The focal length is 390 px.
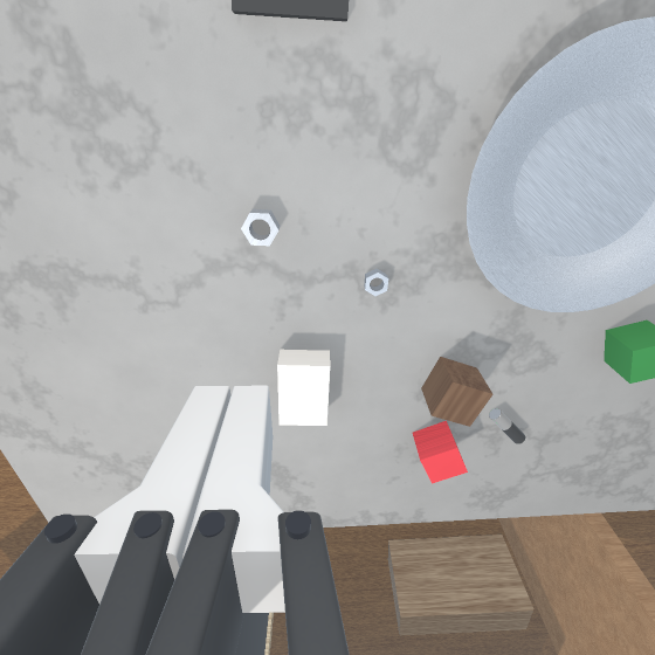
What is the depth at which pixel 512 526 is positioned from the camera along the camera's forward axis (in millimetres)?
1510

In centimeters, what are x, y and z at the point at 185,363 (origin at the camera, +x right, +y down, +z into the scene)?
(-14.0, 3.5, 38.1)

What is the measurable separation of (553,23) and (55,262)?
413mm

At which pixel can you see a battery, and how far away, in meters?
(507,426), 0.409 meters

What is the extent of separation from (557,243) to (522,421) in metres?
0.202

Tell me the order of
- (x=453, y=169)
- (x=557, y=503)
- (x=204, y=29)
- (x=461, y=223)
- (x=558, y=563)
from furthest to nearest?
(x=558, y=563), (x=557, y=503), (x=461, y=223), (x=453, y=169), (x=204, y=29)

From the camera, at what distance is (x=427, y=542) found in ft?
5.696

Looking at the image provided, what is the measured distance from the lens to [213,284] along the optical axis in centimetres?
34.1

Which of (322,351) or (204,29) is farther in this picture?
(322,351)

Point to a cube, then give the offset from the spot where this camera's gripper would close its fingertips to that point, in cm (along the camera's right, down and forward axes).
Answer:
(455, 392), offset (14.3, 3.4, 23.9)

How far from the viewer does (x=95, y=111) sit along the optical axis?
10.84 inches

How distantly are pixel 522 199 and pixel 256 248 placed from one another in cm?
21.7

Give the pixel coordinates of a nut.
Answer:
[255,236]

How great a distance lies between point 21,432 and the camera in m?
0.421

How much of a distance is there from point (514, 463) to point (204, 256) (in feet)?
1.355

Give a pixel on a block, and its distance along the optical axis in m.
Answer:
[303,387], 0.363 m

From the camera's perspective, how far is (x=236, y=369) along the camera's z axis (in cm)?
38.5

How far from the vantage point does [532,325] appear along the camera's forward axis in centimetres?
36.6

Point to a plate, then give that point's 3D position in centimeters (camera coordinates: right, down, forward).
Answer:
(572, 178), at (18.9, -11.5, 29.8)

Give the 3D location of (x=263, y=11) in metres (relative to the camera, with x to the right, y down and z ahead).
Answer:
(-0.040, -0.198, 0.242)

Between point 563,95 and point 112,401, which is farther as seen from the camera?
point 112,401

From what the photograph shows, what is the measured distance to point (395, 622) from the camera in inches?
83.73
